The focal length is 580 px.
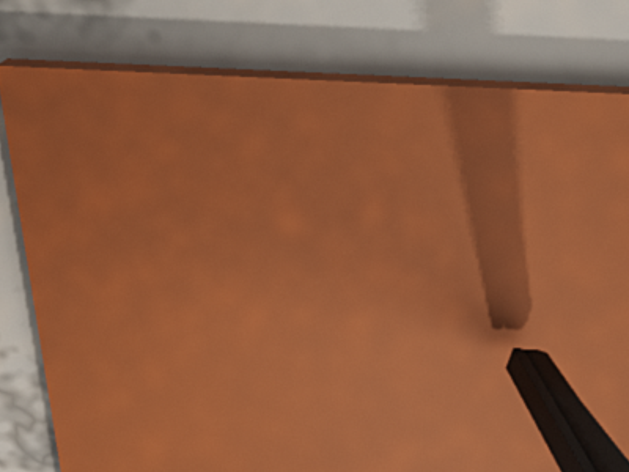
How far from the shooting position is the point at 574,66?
0.264ft

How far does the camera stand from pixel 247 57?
7.5 cm

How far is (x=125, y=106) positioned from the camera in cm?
7.2

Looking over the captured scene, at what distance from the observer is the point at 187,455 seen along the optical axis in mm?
104

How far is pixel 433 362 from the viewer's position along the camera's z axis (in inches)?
3.88

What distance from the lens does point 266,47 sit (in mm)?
75

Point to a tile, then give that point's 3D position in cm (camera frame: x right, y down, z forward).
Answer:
(357, 277), at (0.6, 0.6, 8.9)

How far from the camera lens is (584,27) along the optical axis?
0.078 m
